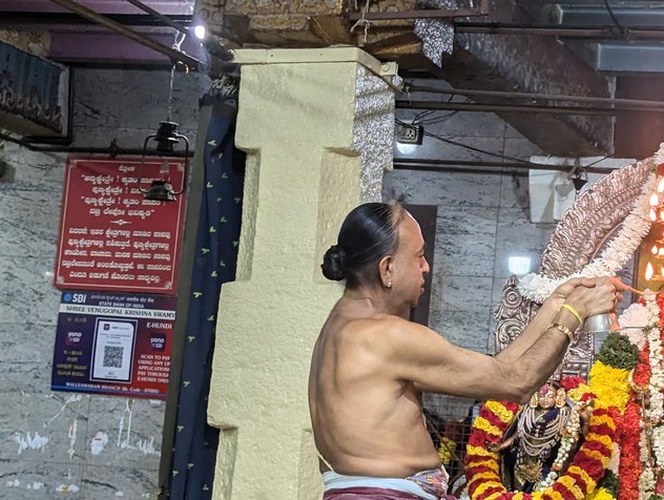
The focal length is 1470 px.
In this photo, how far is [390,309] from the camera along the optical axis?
4.55 meters

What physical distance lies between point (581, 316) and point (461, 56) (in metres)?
2.81

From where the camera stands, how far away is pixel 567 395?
257 inches

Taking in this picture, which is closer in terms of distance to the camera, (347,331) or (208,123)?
(347,331)

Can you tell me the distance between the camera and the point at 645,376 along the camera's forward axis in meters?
6.71

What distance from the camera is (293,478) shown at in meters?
5.91

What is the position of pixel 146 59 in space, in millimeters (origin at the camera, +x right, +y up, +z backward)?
(-1191, 1229, -9626)

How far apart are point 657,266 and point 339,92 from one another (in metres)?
1.70

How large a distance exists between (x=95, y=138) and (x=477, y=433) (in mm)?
4084

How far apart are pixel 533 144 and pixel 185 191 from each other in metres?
2.23

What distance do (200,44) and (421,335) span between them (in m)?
3.66

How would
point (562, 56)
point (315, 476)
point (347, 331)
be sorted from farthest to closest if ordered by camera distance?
1. point (562, 56)
2. point (315, 476)
3. point (347, 331)

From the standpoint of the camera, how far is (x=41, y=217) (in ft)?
31.9

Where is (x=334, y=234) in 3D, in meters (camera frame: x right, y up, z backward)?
(0.01, 0.06, -6.17)

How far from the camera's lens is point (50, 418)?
31.1ft

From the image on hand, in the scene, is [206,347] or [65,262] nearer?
[206,347]

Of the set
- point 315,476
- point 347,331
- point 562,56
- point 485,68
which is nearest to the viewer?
point 347,331

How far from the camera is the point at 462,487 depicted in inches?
269

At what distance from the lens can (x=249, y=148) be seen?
6258mm

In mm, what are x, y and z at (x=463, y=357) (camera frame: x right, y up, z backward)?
(383, -313, -4273)

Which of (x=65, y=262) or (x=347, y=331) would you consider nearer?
(x=347, y=331)

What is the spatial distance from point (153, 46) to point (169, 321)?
3342mm

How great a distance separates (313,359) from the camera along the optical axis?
15.1ft
